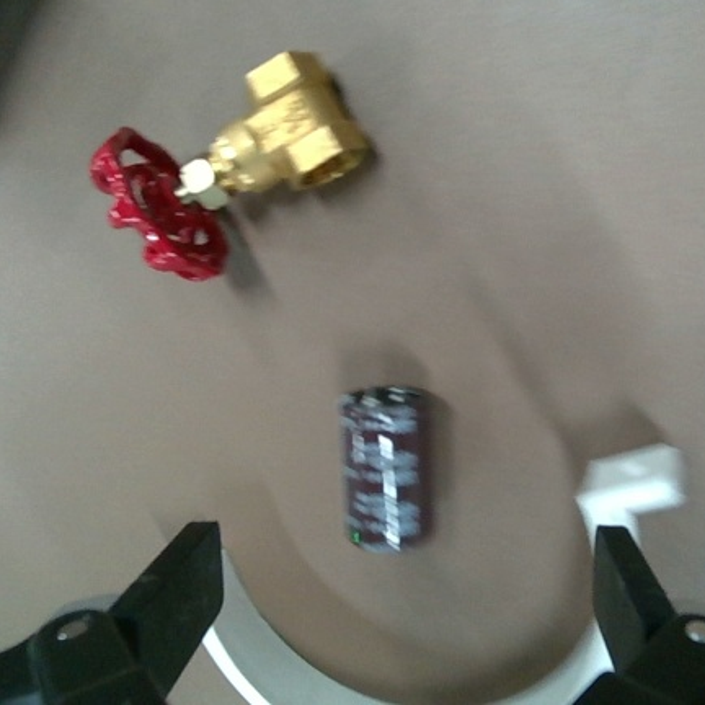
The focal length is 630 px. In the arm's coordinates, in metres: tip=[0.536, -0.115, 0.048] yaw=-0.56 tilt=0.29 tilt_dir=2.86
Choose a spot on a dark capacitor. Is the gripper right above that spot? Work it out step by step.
Dark capacitor: pixel (389, 465)
Spot straight below the gripper: (460, 477)
Error right in the image ≈ -0.016 m
Error up in the image ≈ 0.012 m
Image right, in the arm's axes = (cos(yaw), sin(yaw)) = (cos(-0.56), sin(-0.56)) = (0.847, -0.531)
Image up, in the arm's axes = (-sin(yaw), cos(yaw)) = (0.531, 0.847)
Move = error right × image right + error up × image up = -0.016 × (0.847, -0.531) + 0.012 × (0.531, 0.847) = (-0.007, 0.019) m
Target = tip + move = (0.536, -0.115) + (-0.007, 0.019) = (0.529, -0.096) m
Length of the move = √((-0.007)² + 0.019²) = 0.02025 m
Lined up (within 0.02 m)? 0.02025 ≥ 0.02, so no
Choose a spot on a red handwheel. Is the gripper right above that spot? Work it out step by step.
Red handwheel: pixel (162, 216)
Spot straight below the gripper: (460, 477)
Error right in the image ≈ -0.082 m
Error up in the image ≈ 0.090 m
Image right, in the arm's axes = (cos(yaw), sin(yaw)) = (cos(-0.56), sin(-0.56)) = (0.847, -0.531)
Image up, in the arm's axes = (-sin(yaw), cos(yaw)) = (0.531, 0.847)
Move = error right × image right + error up × image up = -0.082 × (0.847, -0.531) + 0.090 × (0.531, 0.847) = (-0.022, 0.120) m
Target = tip + move = (0.536, -0.115) + (-0.022, 0.120) = (0.514, 0.005) m
Length of the move = √((-0.022)² + 0.120²) = 0.122 m
Lined up (within 0.02 m)? 0.122 ≥ 0.02, so no
